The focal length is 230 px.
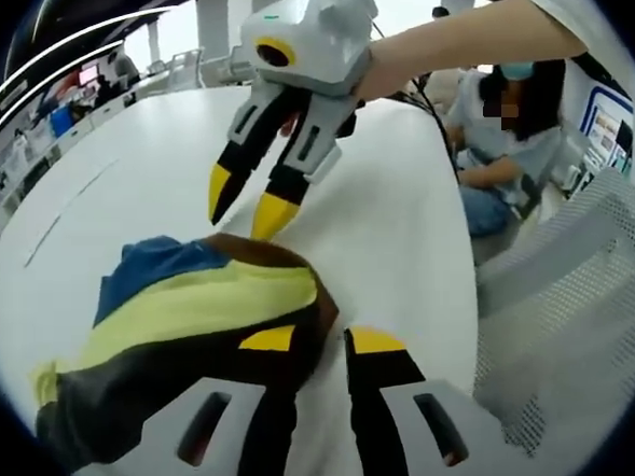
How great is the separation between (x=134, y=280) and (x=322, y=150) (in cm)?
15.0

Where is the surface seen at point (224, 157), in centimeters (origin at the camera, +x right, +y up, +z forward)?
(-7.3, 6.2, 16.0)

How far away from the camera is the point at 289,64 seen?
10.5 centimetres

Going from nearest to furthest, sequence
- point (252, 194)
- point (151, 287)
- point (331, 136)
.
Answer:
1. point (151, 287)
2. point (331, 136)
3. point (252, 194)

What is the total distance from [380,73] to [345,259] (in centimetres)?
15.7

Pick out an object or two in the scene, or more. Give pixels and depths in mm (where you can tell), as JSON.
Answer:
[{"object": "mesh chair", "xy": [565, 323]}, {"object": "white table", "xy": [398, 226], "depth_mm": 195}, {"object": "garment", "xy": [182, 318], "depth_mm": 95}, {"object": "seated person", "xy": [500, 141]}]

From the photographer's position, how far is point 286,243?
0.179 metres

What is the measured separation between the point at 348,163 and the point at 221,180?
15.5 centimetres

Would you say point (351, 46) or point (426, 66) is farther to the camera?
point (426, 66)

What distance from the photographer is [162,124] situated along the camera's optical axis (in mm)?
381

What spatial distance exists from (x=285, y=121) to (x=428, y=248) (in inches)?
6.38

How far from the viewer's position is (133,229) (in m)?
0.181

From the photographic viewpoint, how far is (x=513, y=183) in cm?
49.6

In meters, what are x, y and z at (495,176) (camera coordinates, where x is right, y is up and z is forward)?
(0.556, 0.190, 0.535)

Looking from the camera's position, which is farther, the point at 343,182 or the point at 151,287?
the point at 343,182

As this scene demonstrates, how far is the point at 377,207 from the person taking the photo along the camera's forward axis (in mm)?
210

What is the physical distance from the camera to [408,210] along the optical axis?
0.689 ft

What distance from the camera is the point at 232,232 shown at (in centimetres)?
18.4
